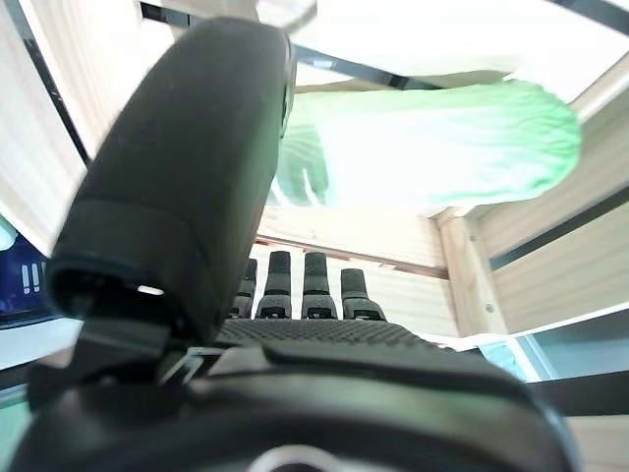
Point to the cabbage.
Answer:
[432,147]

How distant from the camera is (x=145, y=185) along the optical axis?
4.8cm
